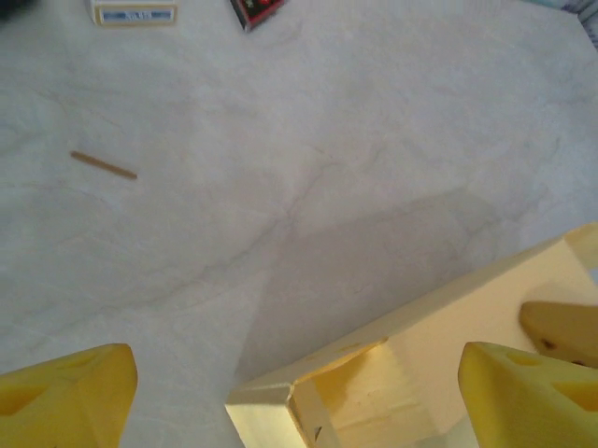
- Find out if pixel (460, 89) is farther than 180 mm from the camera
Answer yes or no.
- yes
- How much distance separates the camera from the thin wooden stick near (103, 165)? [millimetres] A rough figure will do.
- about 226 mm
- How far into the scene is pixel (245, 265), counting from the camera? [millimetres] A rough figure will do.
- about 238 mm
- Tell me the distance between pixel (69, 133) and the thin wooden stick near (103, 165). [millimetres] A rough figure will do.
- about 29 mm
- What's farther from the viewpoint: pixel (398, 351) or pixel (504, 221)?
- pixel (504, 221)
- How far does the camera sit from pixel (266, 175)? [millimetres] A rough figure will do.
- about 269 mm
